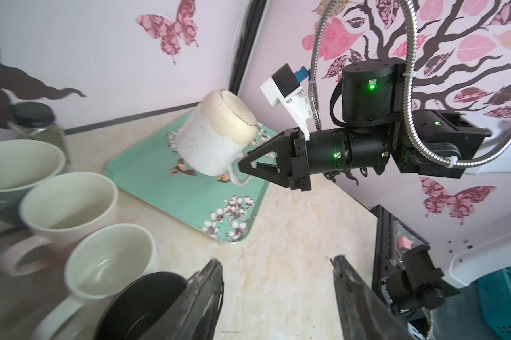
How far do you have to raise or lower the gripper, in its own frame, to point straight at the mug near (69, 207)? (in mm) down 81 millimeters
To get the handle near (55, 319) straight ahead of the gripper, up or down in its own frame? down
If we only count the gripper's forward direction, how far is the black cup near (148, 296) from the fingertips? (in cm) 8.2 centimeters
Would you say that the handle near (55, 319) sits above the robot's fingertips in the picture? no
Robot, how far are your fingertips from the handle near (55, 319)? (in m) 0.247 meters
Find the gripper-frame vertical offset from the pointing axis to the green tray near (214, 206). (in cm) down 18.0 centimeters
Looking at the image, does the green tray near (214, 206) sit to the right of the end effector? no
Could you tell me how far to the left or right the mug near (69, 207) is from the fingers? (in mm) left 280 millimeters
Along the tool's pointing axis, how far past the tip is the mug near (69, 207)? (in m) 0.148 meters
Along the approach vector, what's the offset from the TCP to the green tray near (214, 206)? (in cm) 27.2 centimeters
